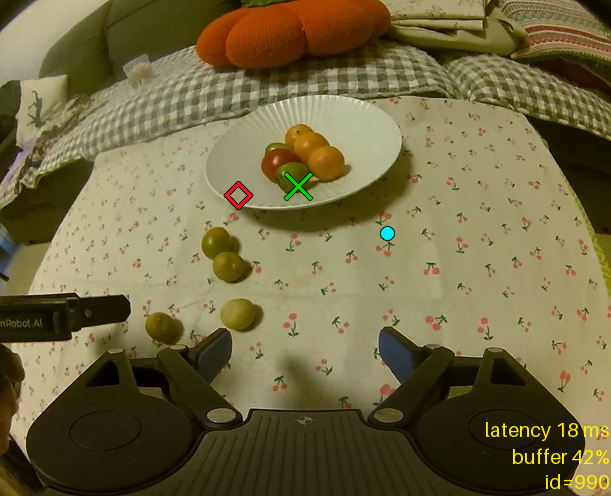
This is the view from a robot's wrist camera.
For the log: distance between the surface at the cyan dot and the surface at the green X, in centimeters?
About 9.2 cm.
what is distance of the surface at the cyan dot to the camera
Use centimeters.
About 24.5 cm.
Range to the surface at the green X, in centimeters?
About 25.7 cm.
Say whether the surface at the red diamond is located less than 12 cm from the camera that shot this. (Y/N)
N.
